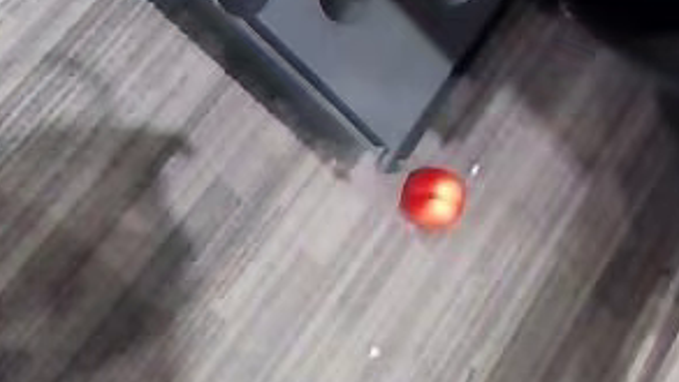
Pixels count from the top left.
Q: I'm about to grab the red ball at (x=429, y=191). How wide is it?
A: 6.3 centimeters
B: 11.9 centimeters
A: A: 6.3 centimeters
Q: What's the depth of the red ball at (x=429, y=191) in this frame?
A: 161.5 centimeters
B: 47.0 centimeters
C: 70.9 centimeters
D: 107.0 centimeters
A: C: 70.9 centimeters
